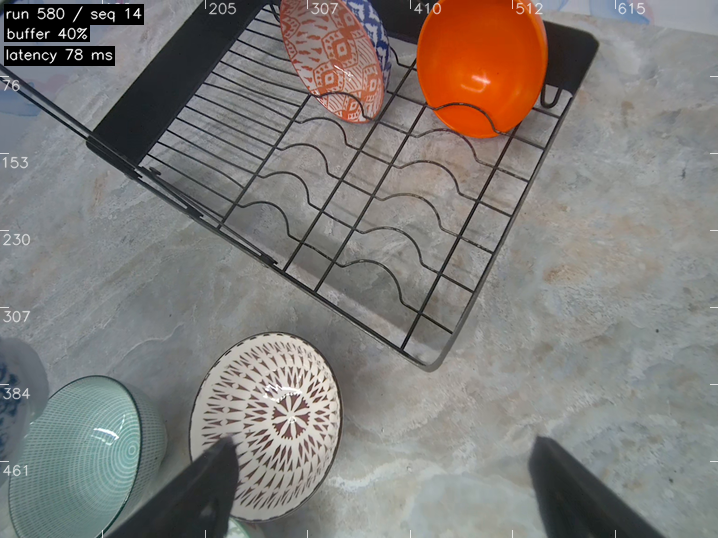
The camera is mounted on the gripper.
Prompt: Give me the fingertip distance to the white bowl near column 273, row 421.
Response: 19.8 cm

